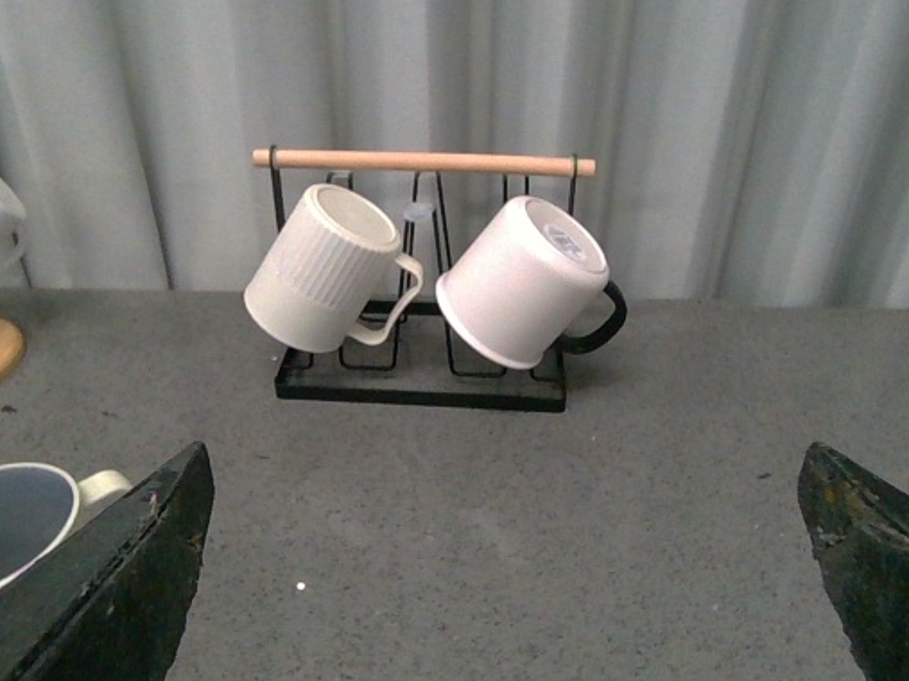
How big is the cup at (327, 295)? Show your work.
Real size ≈ 11.6 cm
Edge pixels: (295, 348), (381, 210)
Size in pixels = √((381 − 295)² + (348 − 210)²) = 163 px
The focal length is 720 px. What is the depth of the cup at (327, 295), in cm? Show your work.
Depth = focal length × real size / size in pixels = 720 × 11.6 / 163 = 51.2 cm
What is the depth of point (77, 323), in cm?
64.9
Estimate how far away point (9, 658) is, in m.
0.061
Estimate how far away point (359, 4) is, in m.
0.583
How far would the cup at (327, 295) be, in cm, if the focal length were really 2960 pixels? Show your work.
Depth = focal length × real size / size in pixels = 2960 × 11.6 / 163 = 210.7 cm
